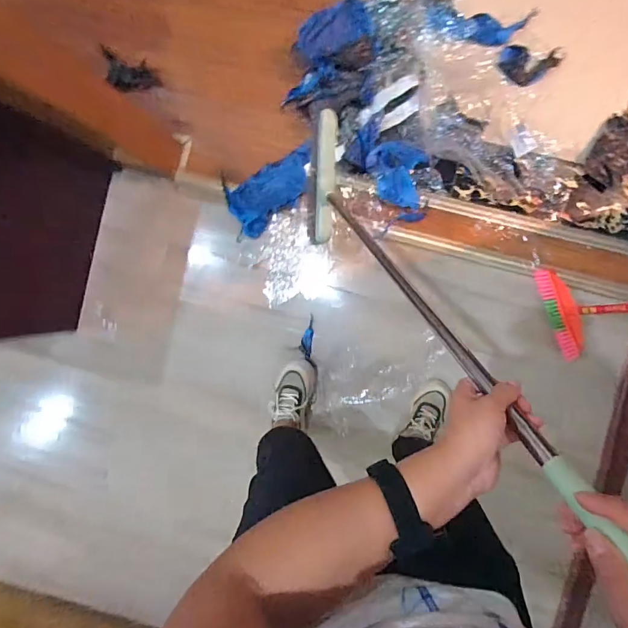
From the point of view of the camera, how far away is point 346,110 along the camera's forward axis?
110.3cm

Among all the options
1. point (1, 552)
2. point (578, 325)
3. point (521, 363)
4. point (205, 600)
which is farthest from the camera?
point (1, 552)

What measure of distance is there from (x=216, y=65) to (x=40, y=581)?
1501mm

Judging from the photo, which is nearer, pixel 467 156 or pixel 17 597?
pixel 467 156

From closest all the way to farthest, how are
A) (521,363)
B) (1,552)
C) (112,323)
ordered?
(521,363) → (112,323) → (1,552)

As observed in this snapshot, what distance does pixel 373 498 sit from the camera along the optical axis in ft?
1.09

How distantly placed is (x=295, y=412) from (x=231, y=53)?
102.0 cm

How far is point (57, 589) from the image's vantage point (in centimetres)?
124.8

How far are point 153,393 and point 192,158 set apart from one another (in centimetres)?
69.0

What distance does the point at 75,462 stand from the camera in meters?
1.30

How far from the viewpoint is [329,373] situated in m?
1.18

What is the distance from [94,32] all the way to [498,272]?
1.30 metres

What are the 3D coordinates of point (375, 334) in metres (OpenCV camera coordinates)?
(0.174, 0.056, 1.156)

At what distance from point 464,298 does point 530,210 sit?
0.29 metres

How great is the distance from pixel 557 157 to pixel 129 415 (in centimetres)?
139.8

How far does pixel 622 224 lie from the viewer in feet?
3.48

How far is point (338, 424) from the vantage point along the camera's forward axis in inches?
46.27

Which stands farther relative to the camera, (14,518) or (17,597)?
(14,518)

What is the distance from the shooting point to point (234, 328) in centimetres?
124.3

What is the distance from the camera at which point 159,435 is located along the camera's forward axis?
1.32m

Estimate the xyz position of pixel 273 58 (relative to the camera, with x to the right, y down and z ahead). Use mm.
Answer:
(-112, -732, 1201)

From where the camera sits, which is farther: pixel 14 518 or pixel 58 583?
pixel 14 518

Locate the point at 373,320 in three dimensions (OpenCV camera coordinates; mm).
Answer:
(167, 16, 1156)
